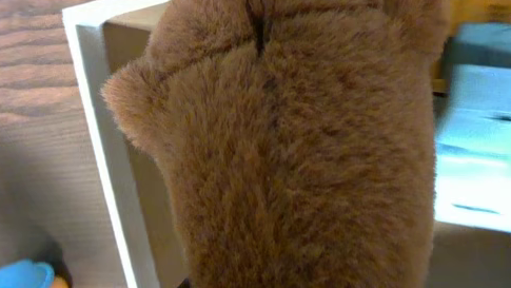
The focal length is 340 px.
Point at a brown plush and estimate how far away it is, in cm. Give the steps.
Pixel: (282, 128)
Edge pixels: (126, 133), (432, 133)
Apparent size = 432 - 126 = 306 px
True size: about 6.4 cm
Distance from the camera = focal length * true size / apparent size = 340 * 6.4 / 306 = 7.1 cm
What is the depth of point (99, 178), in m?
0.239
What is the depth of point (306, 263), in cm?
6.0
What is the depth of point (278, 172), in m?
0.064
